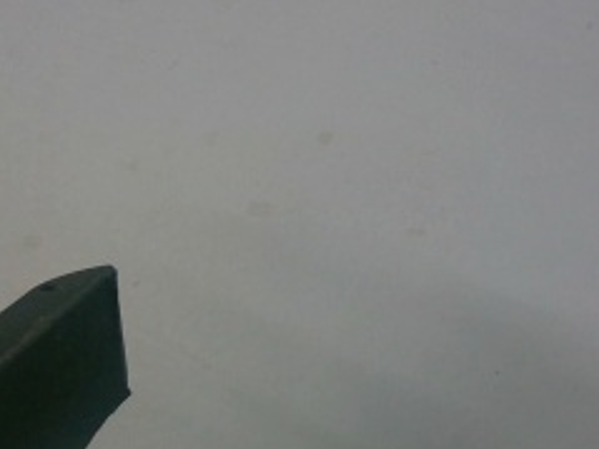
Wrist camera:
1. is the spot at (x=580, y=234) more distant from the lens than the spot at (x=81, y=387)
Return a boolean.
true
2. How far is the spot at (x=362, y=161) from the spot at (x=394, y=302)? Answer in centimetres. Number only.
6.4
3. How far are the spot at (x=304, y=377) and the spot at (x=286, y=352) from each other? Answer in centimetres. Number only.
1.0
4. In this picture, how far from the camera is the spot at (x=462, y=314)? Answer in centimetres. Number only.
17.3
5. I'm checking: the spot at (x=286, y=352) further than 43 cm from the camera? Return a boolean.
false
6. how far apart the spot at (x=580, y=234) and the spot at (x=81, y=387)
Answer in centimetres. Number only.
16.8
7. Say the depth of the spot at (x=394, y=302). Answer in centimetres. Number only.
17.8
